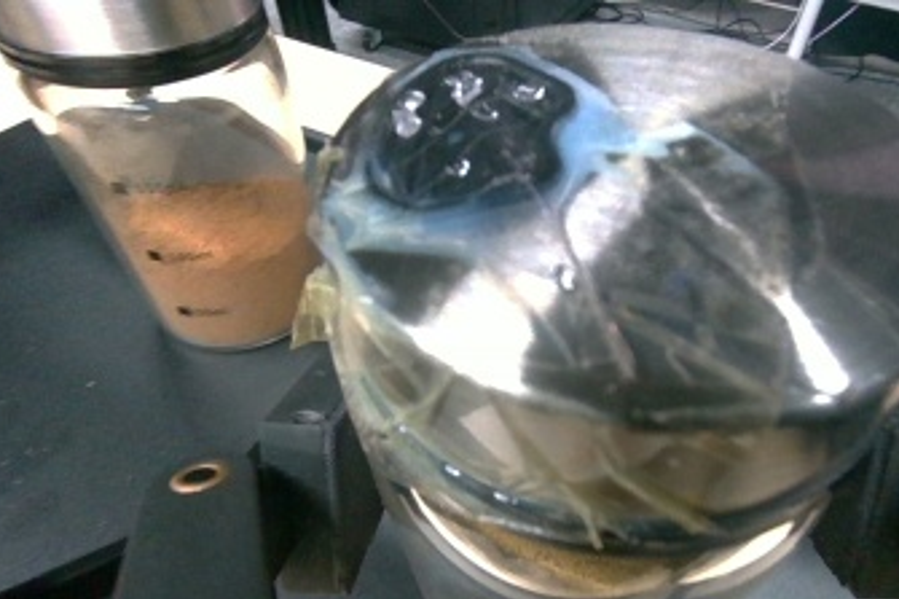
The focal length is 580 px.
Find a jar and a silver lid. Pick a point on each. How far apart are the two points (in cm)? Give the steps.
Jar: at (151, 76), depth: about 12.7 cm
Silver lid: at (108, 28), depth: about 11.9 cm
Offset in the image plane: about 0.7 cm
Depth offset = 12.7 - 11.9 = 0.8 cm
Total distance = sqrt(offset in the image plane^2 + depth offset^2) = sqrt(0.7^2 + 0.8^2) = 1.1 cm
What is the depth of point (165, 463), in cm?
16.3
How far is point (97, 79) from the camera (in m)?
0.12
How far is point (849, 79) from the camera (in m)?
1.75
